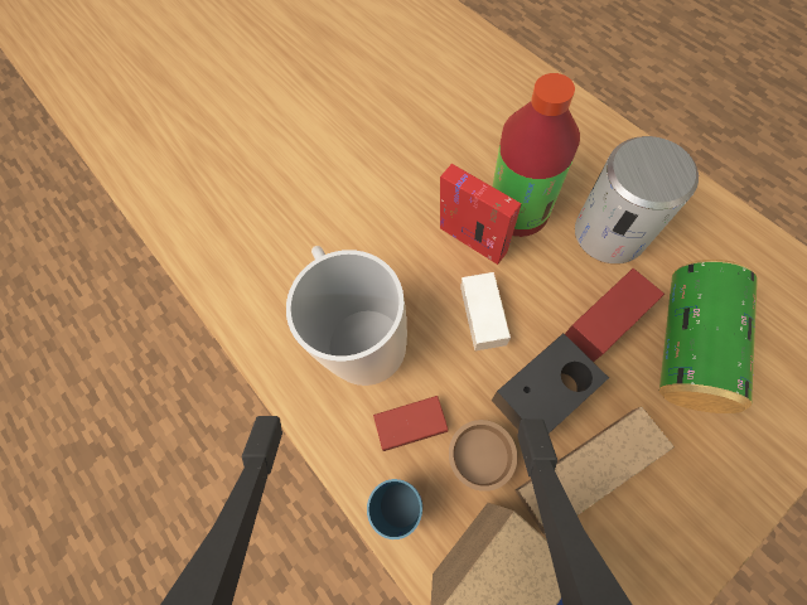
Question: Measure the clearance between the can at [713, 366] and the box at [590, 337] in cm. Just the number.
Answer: 0.7

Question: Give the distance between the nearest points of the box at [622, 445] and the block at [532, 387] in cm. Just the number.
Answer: 2.3

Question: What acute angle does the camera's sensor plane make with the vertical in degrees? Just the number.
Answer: 68

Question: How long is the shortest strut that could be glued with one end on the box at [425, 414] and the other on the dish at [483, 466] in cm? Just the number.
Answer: 0.7

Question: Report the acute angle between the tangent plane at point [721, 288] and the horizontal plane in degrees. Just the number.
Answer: 13

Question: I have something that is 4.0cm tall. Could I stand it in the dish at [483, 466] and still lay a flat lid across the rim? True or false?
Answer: false

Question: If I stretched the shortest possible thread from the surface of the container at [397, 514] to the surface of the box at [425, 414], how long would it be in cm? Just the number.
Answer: 2.8

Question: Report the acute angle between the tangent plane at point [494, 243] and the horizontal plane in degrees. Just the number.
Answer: 90

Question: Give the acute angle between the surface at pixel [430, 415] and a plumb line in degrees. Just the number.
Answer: 90

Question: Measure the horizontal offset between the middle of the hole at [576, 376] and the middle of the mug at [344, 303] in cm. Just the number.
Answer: 19.2

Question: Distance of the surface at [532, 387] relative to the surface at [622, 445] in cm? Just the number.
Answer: 9.1

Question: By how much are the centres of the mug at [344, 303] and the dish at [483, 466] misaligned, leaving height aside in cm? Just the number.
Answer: 14.9

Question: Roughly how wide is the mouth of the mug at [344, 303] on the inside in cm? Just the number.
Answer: 8.3

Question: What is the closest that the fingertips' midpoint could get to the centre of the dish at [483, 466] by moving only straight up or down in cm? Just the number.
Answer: 5.2

